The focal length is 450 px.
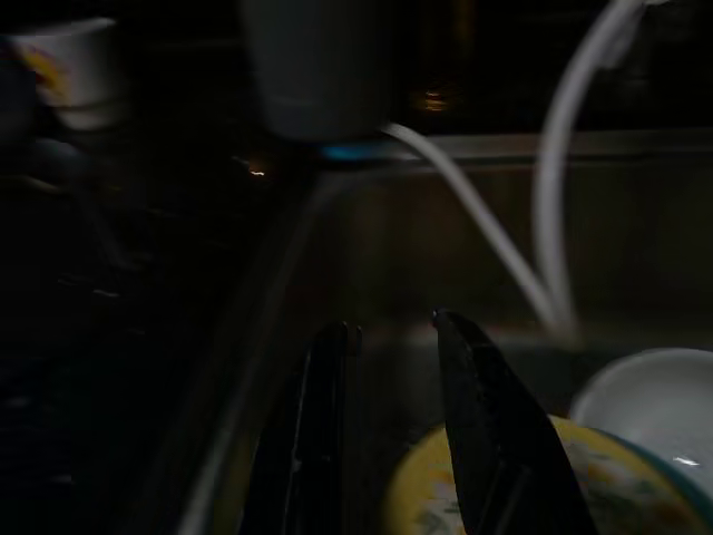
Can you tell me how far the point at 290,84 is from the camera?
0.341 metres

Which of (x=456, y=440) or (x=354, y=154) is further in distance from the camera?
(x=354, y=154)

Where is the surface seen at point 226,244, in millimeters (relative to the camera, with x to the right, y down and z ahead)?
(-74, -6, 252)

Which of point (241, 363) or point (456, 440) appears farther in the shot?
point (241, 363)

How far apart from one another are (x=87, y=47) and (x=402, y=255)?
0.340 meters

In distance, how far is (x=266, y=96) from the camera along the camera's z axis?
0.363m

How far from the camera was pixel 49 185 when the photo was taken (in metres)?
0.323

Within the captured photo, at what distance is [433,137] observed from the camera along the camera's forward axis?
37.9 cm

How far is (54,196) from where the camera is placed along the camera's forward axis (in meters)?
0.317

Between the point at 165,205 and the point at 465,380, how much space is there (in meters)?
0.261

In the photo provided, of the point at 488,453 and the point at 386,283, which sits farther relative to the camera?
the point at 386,283

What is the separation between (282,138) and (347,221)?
0.092 m

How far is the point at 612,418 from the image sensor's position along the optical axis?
34.2 cm

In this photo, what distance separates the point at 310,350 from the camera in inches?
3.58

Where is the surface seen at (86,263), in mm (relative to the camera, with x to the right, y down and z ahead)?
(-149, 5, 242)

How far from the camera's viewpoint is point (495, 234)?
357mm

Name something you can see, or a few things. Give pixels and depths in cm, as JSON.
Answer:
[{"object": "yellow patterned ceramic plate", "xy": [624, 489], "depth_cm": 29.6}, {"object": "white bowl", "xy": [656, 401], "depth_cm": 34.0}]

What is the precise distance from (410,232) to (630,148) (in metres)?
0.186
